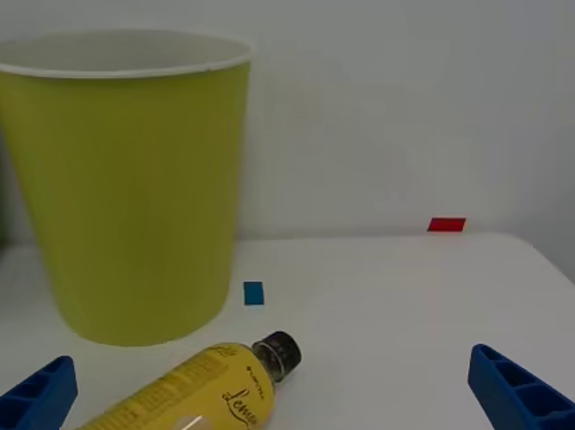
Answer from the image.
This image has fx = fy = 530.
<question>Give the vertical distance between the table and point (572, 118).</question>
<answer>Roughly 0.145 metres.</answer>
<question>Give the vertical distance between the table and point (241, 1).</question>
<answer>Roughly 0.254 metres.</answer>
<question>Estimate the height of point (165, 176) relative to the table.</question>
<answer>Roughly 0.157 metres.</answer>
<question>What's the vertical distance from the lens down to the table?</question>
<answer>Roughly 0.301 metres.</answer>
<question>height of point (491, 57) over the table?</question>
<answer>Roughly 0.208 metres.</answer>
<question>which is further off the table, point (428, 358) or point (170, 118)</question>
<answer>Point (170, 118).</answer>
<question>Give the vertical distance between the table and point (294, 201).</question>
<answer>Roughly 0.046 metres.</answer>
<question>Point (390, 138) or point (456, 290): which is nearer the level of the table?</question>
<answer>Point (456, 290).</answer>
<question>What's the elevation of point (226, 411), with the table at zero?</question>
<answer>Roughly 0.052 metres.</answer>
